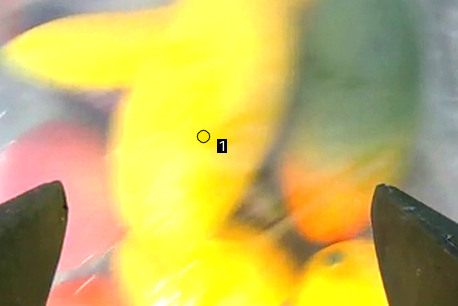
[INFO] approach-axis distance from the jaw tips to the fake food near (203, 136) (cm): 6
